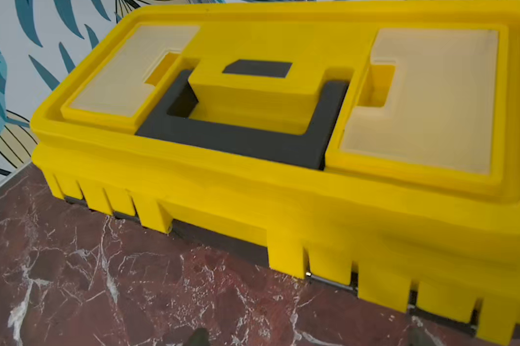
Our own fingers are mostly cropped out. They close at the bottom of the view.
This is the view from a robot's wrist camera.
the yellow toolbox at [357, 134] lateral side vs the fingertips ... Right
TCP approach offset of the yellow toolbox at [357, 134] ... 9 cm
